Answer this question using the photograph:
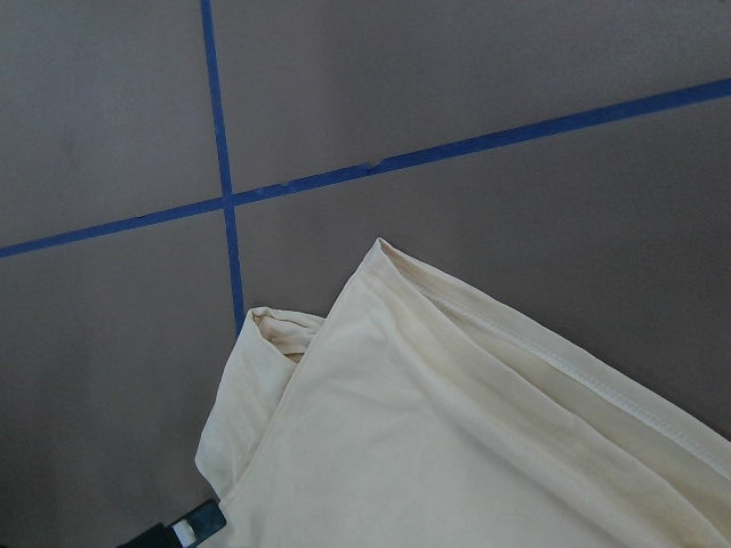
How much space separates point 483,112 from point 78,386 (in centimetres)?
43.6

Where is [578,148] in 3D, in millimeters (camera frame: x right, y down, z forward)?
(134, -78, 335)

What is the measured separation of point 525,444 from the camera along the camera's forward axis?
1.119ft

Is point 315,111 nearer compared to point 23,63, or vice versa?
point 315,111

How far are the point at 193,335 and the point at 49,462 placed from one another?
0.713 feet

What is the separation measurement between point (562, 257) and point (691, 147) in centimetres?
9.7

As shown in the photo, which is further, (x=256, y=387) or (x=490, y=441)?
(x=256, y=387)

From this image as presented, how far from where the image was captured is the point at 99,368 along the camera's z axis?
1.598ft

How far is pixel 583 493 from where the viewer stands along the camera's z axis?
32.6 cm

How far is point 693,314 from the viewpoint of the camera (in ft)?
1.02

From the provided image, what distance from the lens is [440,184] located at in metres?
0.37

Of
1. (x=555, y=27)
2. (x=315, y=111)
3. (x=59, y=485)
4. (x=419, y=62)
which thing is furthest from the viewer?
(x=59, y=485)

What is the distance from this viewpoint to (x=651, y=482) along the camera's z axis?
31.1 centimetres

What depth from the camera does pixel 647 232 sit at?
0.32m

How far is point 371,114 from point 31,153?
37.0 cm

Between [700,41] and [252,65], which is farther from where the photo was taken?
[252,65]

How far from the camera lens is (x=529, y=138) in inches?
13.62

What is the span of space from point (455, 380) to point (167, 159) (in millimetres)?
309

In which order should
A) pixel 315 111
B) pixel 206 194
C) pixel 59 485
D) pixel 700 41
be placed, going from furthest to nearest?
pixel 59 485, pixel 206 194, pixel 315 111, pixel 700 41

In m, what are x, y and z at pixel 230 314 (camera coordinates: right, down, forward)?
(-0.112, 0.035, 0.432)

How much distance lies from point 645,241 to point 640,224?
11 mm

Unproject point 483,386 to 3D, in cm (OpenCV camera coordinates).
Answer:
(7.8, 7.6, 35.2)

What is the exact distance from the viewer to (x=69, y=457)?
49.9 cm
